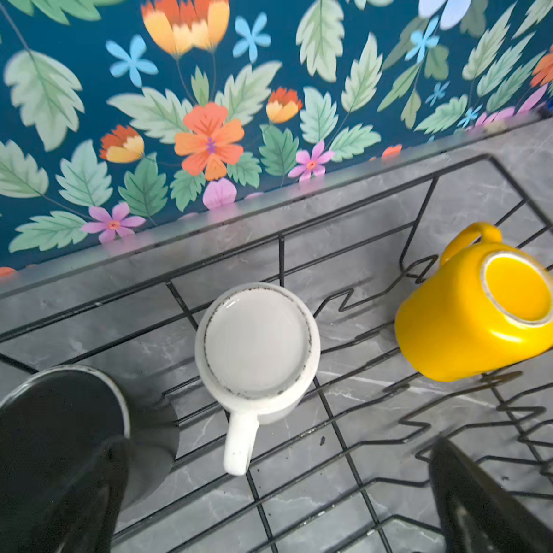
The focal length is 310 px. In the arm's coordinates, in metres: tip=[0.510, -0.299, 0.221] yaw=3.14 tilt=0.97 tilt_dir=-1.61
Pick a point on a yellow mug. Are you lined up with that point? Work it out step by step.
Yellow mug: pixel (483, 317)
Spot straight below the gripper: (265, 461)
Offset right in the picture ≈ 0.135 m
Offset up in the picture ≈ 0.072 m
Picture right, in the arm's axes = (cos(yaw), sin(yaw)) = (cos(3.14), sin(3.14)) = (-1.000, 0.002)
Picture up, in the arm's axes = (-sin(yaw), cos(yaw)) = (-0.002, -1.000)
Move = offset right × picture right + offset up × picture up = 0.135 × (-1.000, 0.002) + 0.072 × (-0.002, -1.000) = (-0.135, -0.072) m
Goal = tip + move = (0.510, -0.299) + (-0.135, -0.072) = (0.375, -0.371) m
Distance to move = √((-0.135)² + (-0.072)²) = 0.153 m
Lined up (within 0.02 m)? 0.153 ≥ 0.02, so no
